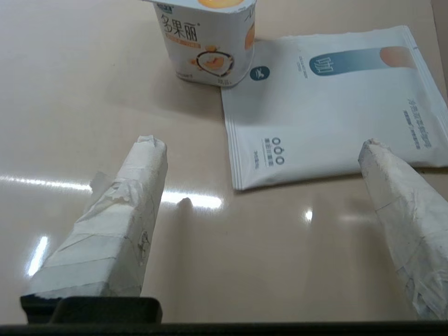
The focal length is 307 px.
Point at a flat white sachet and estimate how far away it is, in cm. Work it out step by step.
Pixel: (335, 102)
Edges: (224, 118), (441, 94)
Size in the image = √((441 − 224)² + (118 − 94)²) = 218 px
Physical size ≈ 12.3 cm
Depth = focal length × physical size / size in the image = 307 × 12.3 / 218 = 17.3 cm
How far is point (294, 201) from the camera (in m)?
0.154
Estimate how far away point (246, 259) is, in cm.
14.3
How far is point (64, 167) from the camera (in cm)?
16.2
